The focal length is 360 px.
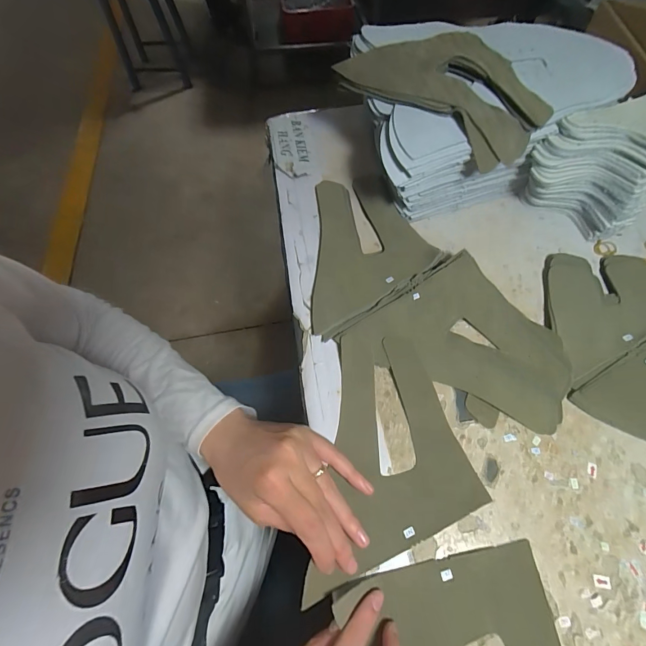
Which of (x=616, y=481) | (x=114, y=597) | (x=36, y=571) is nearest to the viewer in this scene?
(x=36, y=571)

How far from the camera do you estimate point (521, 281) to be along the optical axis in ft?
1.157

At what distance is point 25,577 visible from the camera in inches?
6.56

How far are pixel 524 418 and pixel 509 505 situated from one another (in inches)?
2.74

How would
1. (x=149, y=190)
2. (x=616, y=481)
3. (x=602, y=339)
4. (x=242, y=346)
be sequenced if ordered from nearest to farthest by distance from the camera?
1. (x=616, y=481)
2. (x=602, y=339)
3. (x=242, y=346)
4. (x=149, y=190)

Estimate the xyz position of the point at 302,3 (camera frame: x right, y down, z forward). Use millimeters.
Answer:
(-124, -2020, 2131)

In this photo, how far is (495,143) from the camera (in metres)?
0.295

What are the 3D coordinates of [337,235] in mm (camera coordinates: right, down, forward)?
(17, -97, 379)

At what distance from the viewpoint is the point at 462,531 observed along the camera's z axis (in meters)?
0.269

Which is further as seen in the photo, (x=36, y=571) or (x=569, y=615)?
(x=569, y=615)

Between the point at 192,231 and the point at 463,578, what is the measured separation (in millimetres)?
1697

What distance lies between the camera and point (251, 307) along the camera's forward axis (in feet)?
4.536

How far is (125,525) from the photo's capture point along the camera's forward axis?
20.5 cm

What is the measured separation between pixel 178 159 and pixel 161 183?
0.476 ft

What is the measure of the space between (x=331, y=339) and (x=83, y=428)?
19.1cm

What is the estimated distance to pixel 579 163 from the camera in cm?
31.3

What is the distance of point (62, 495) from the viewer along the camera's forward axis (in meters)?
0.186

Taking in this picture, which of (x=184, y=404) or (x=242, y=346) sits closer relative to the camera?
(x=184, y=404)

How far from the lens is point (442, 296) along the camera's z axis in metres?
0.334

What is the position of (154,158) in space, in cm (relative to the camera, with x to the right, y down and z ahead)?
(-83.9, -84.2, 184.4)

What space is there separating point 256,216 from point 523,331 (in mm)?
1379

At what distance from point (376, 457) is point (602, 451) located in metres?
0.189

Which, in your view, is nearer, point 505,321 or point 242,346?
point 505,321
